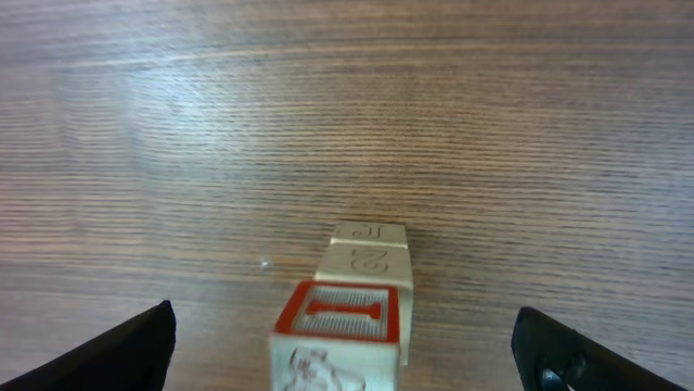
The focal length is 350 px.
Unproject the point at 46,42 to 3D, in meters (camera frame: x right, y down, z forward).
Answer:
(-0.143, -0.073, 0.168)

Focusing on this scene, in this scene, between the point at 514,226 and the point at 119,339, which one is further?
the point at 514,226

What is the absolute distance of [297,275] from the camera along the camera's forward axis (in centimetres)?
17.5

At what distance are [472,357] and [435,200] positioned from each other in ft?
0.27

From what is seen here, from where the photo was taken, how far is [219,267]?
18.0 cm

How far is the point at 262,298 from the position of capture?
180 millimetres

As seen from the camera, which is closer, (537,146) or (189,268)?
(537,146)

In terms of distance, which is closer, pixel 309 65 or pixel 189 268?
pixel 309 65

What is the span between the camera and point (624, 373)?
0.06 meters

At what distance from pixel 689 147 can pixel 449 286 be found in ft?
0.37

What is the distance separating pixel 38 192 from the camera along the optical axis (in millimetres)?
184

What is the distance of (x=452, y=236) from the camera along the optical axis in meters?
0.16

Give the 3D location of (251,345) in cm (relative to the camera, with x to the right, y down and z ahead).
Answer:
(-4.9, 8.0, 18.6)

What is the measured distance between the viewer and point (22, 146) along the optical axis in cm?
18.0

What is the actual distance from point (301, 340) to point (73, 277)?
18.0 centimetres

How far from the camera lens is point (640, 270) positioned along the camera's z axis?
6.12 inches

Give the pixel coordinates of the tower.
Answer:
[342,315]

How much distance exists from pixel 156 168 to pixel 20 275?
0.355ft
